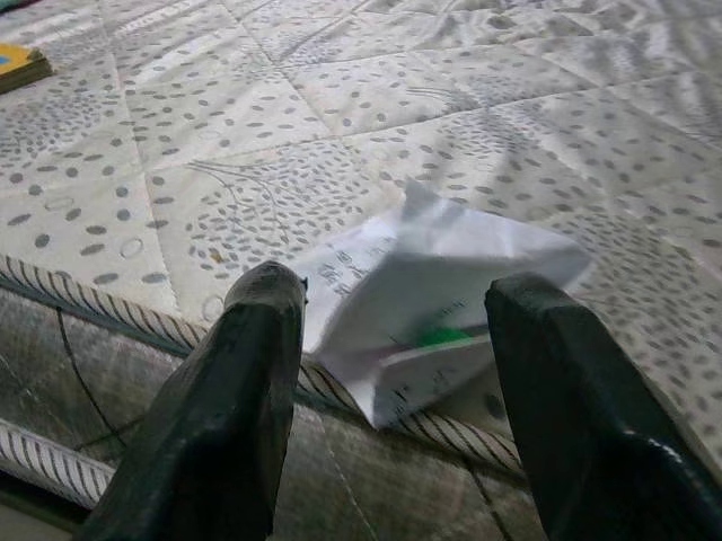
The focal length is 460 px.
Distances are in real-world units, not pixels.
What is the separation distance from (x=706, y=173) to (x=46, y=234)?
31.7cm

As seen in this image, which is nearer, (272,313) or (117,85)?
(272,313)

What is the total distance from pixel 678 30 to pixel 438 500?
1.561ft

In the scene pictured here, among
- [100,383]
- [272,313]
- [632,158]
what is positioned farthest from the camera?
[632,158]

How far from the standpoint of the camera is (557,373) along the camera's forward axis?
6.7 centimetres

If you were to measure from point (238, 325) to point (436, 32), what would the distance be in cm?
38.1

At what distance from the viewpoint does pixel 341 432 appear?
0.138m

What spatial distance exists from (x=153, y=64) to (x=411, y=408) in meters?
0.299

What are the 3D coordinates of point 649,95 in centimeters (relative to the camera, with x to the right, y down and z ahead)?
(19.5, -11.6, 30.7)

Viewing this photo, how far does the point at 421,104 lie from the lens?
0.282 m

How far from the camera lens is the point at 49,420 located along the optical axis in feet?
0.572

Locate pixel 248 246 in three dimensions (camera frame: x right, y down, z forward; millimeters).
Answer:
(-45, -8, 185)

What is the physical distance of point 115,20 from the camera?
1.229ft

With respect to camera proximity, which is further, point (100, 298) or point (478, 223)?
point (100, 298)

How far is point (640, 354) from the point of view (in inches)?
6.08

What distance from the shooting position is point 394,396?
0.124 metres

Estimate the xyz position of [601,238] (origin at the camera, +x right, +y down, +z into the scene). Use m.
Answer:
(0.105, -0.013, 0.198)

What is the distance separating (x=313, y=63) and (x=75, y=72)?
15.6 cm

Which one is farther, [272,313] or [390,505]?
[390,505]

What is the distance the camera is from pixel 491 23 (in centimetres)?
40.6

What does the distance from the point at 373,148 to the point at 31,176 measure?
16.5 cm

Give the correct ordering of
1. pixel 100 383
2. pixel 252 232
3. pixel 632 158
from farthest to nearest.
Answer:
pixel 632 158 → pixel 252 232 → pixel 100 383

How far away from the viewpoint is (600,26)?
0.410 m
